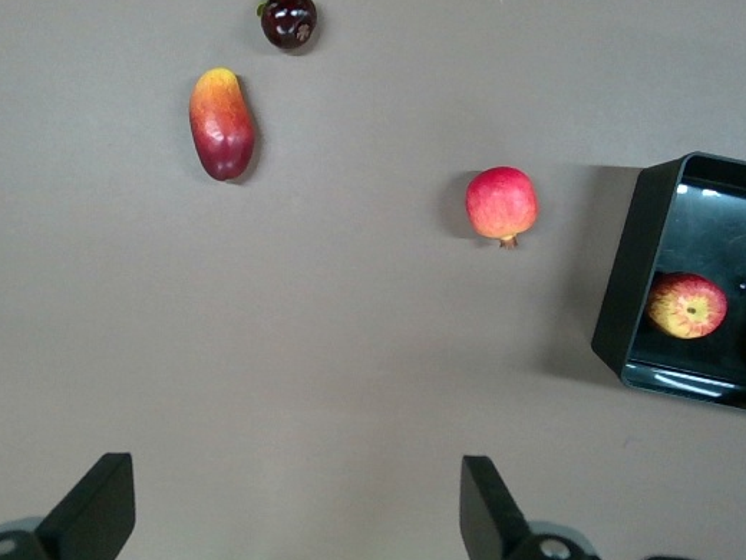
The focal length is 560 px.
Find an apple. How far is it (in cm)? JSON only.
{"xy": [686, 305], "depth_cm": 58.5}
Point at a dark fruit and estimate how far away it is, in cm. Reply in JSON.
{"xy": [287, 13], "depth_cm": 58.2}
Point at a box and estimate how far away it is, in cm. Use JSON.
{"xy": [707, 214], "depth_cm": 63.5}
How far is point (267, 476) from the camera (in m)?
0.71
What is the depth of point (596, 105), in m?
0.62
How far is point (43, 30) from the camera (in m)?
0.65
